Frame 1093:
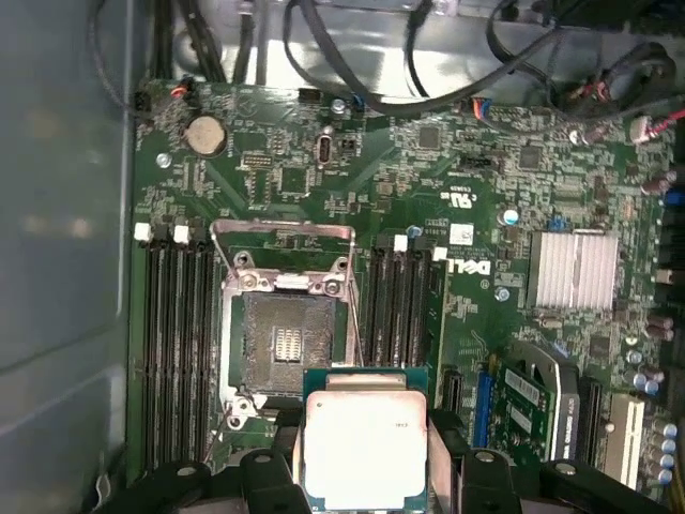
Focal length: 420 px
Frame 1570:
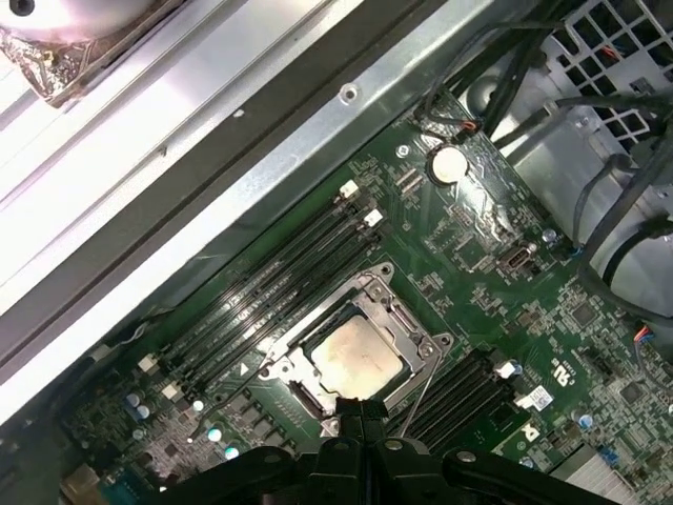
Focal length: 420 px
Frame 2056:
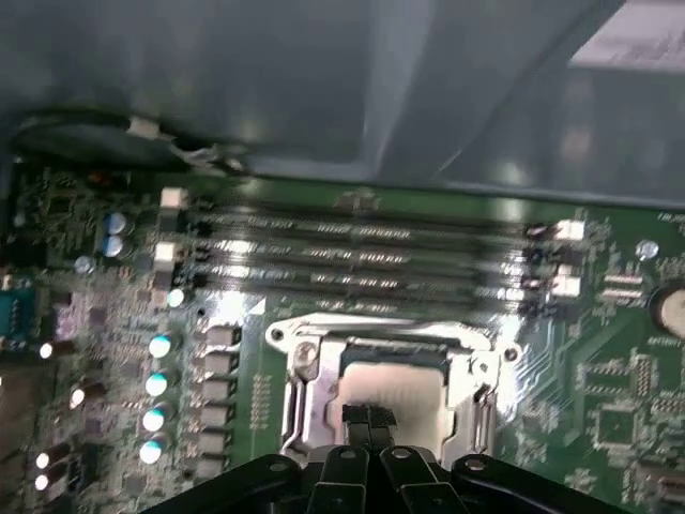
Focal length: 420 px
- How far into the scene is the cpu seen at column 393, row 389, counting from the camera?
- Approx. 16.4 centimetres.
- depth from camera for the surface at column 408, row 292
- Approx. 17.2 centimetres.
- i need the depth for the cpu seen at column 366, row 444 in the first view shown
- Approx. 14.2 centimetres.
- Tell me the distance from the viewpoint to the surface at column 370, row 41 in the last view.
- Approx. 7.6 centimetres.
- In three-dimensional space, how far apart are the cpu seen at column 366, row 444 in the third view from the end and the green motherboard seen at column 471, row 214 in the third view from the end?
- Approx. 14.9 centimetres.
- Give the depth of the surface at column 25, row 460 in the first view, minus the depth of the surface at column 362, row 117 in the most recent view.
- 5.5 centimetres.
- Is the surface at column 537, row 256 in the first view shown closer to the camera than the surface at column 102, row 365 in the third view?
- No.
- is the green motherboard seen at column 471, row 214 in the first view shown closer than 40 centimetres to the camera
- Yes.
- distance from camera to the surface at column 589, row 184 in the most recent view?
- Approx. 15.0 centimetres.
